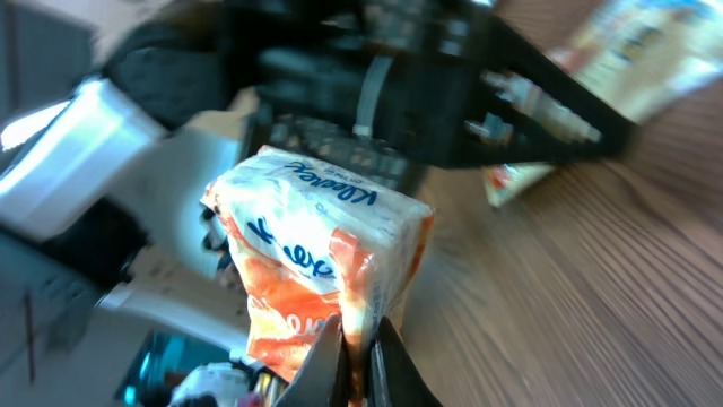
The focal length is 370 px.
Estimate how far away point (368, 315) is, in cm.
8.5
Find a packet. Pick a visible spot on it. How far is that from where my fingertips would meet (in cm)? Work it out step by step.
Where the fingertips would meet: pixel (357, 336), depth ≈ 9.5 cm
Packet: pixel (328, 232), depth ≈ 9.3 cm
Forward = object depth - fingertip depth = 9.3 - 9.5 = -0.2 cm
Right of the fingertips ≈ -0.7 cm
Down from the fingertips ≈ -2.7 cm
Straight-line distance = sqrt(forward^2 + right^2 + down^2) = sqrt((-0.2)^2 + (-0.7)^2 + (-2.7)^2) = 2.8 cm
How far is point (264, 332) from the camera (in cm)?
12.3
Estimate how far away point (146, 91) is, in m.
0.219
